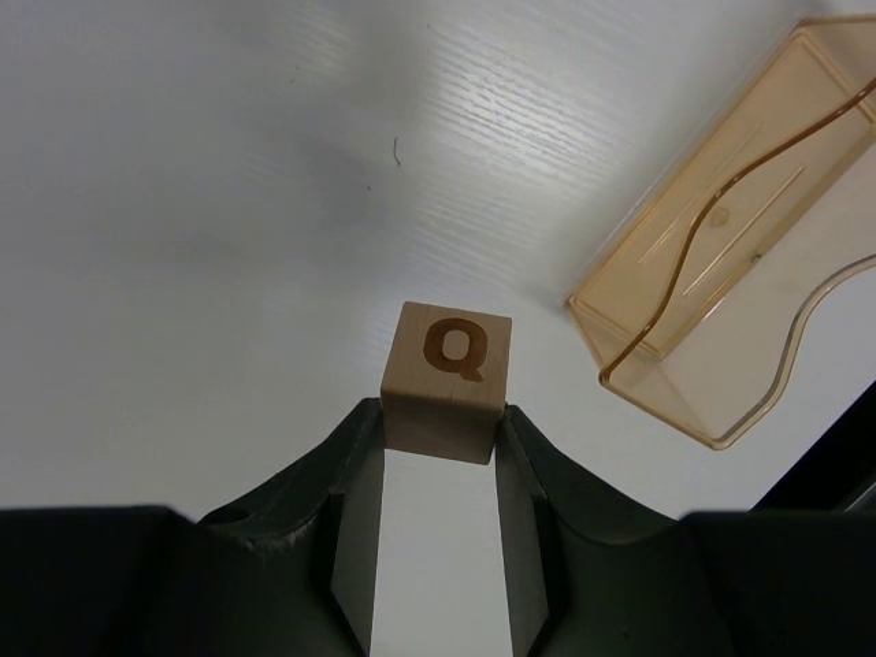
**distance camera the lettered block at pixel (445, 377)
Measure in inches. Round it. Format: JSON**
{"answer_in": 5}

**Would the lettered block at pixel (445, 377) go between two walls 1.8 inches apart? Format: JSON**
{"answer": true}

